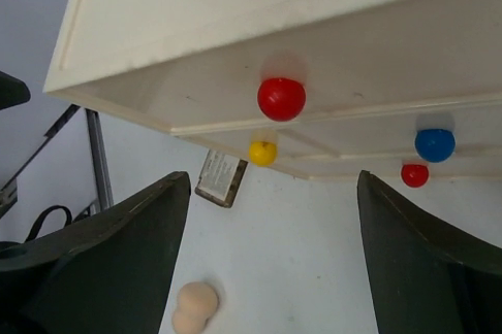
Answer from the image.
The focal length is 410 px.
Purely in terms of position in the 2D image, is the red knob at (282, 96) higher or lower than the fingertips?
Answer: Higher.
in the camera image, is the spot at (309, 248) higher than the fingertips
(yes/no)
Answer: No.
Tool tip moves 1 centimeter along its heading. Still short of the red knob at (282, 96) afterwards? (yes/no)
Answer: Yes.
